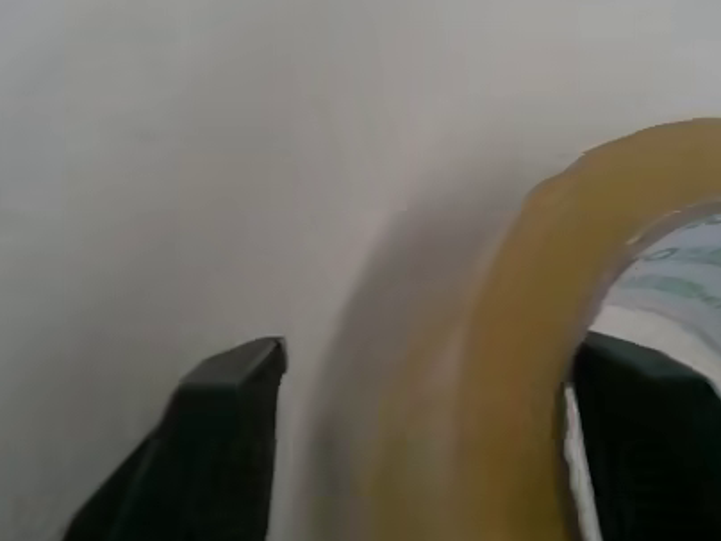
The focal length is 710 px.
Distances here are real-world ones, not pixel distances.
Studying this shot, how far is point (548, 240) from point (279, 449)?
0.182 feet

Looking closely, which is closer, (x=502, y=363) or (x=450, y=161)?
(x=502, y=363)

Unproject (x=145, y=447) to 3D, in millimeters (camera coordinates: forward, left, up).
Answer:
(70, 21, -17)

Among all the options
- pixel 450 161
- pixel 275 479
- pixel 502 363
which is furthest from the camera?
pixel 450 161

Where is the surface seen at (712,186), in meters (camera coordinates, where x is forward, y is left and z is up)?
(0.095, -0.049, 0.012)

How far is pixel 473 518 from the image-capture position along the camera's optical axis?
7.3 cm

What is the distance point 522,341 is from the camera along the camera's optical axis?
8.1 cm

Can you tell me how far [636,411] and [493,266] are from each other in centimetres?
2.4

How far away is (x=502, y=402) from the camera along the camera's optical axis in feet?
0.255

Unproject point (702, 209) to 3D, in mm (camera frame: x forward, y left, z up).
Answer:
(95, -47, 8)

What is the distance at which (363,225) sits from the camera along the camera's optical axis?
13.9 cm

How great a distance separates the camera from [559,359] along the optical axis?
8.1cm

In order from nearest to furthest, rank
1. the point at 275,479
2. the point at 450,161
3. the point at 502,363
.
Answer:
1. the point at 502,363
2. the point at 275,479
3. the point at 450,161

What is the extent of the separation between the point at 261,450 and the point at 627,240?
5.3 centimetres

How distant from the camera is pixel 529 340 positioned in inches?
3.18

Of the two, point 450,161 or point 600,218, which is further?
point 450,161

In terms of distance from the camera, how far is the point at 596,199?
0.090 m

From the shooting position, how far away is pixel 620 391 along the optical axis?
0.267 feet

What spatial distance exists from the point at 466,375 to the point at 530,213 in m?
0.024

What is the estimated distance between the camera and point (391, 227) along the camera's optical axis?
14.0cm
